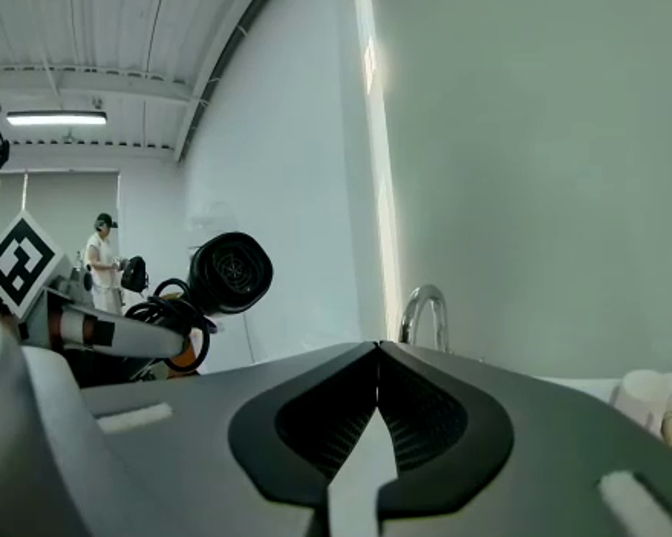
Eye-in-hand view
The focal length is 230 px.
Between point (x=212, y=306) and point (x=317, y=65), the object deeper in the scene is point (x=317, y=65).
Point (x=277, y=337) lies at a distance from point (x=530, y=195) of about 1.06m.
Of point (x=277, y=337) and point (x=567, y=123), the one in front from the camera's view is point (x=567, y=123).
